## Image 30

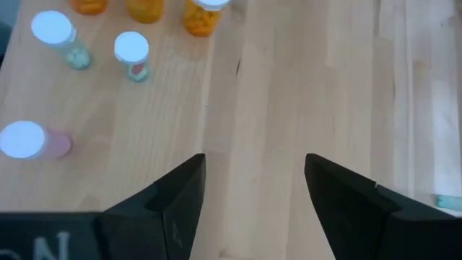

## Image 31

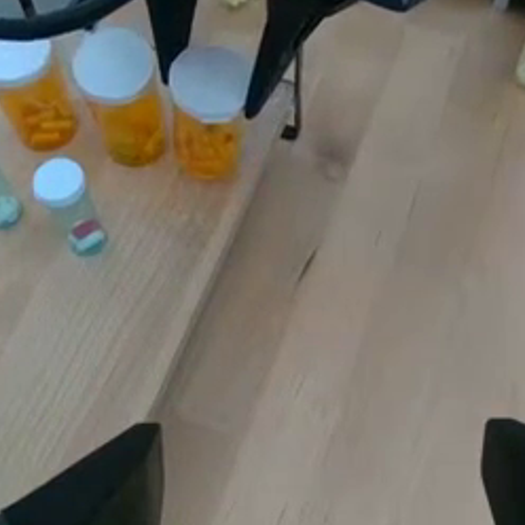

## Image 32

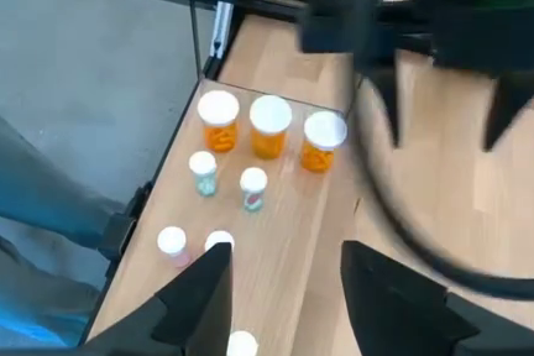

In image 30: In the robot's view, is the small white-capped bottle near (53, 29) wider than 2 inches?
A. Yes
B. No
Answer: B.
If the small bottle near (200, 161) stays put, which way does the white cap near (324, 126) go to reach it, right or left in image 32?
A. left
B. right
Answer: A.
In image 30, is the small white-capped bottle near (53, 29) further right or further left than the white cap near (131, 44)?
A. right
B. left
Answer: B.
